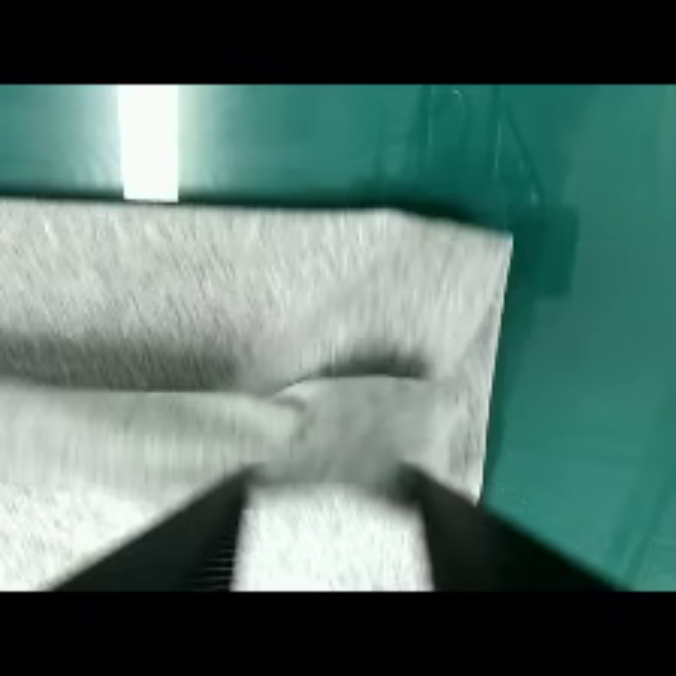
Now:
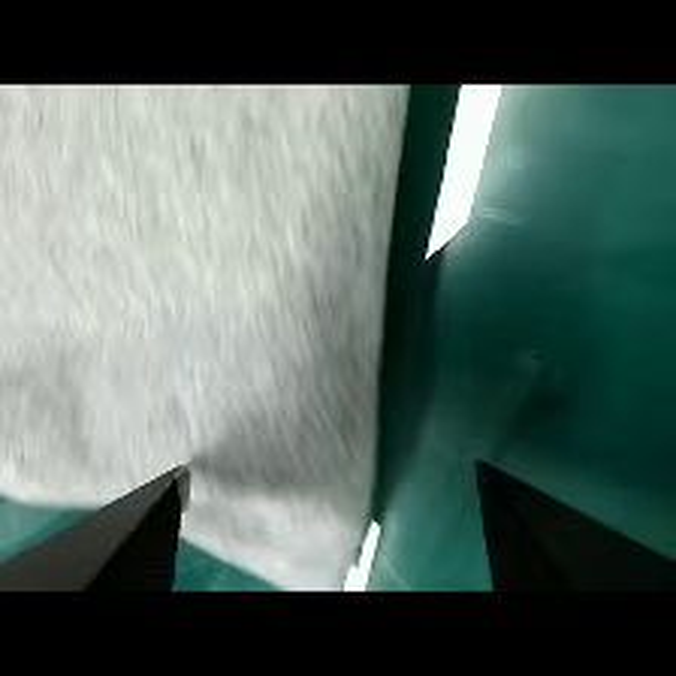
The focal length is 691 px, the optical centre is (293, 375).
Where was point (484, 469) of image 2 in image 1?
on the gripper
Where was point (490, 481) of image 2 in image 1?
on the gripper
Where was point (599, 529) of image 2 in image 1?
on the gripper
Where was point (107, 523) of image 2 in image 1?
on the gripper
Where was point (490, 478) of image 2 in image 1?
on the gripper
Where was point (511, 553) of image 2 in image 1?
on the gripper
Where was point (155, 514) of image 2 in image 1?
on the gripper
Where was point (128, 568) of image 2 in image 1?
on the gripper
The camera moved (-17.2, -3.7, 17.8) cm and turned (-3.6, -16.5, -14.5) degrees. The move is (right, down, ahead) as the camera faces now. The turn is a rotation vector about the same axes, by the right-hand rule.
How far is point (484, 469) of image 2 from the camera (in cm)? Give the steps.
In image 1: it moves with the camera, so can't triangulate
Estimated depth ≈ 15.9 cm
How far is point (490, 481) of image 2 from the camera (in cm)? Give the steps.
In image 1: it moves with the camera, so can't triangulate
Estimated depth ≈ 15.3 cm
